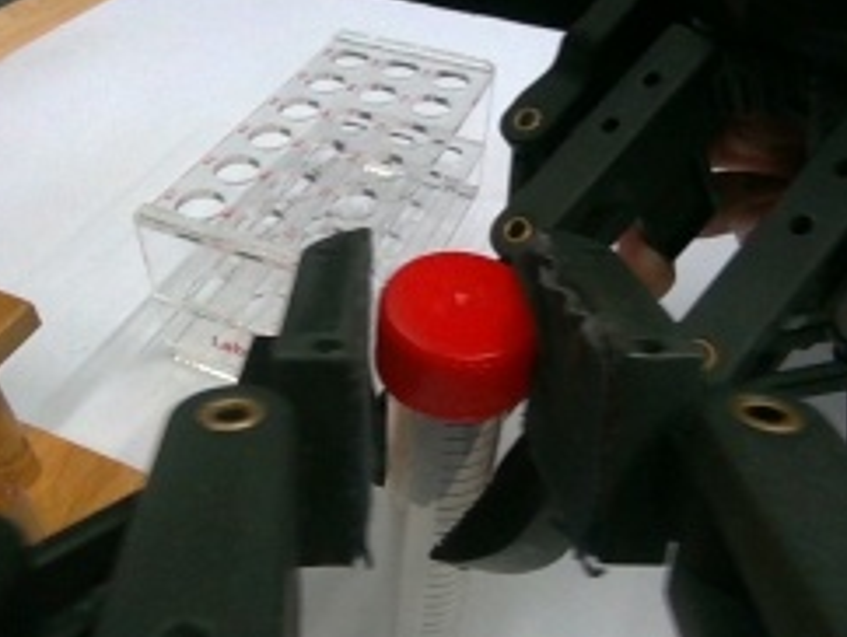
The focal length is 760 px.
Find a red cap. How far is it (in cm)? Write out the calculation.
Location: (456, 330)
Opposite edges: (456, 253), (456, 421)
Span in pixels = 421 - 253 = 168 px
Real span ≈ 2.1 cm
Distance from the camera = focal length · real span / span in pixels = 760 · 2.1 / 168 = 9.5 cm
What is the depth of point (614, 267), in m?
0.09
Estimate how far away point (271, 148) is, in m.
0.29
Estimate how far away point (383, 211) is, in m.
0.27
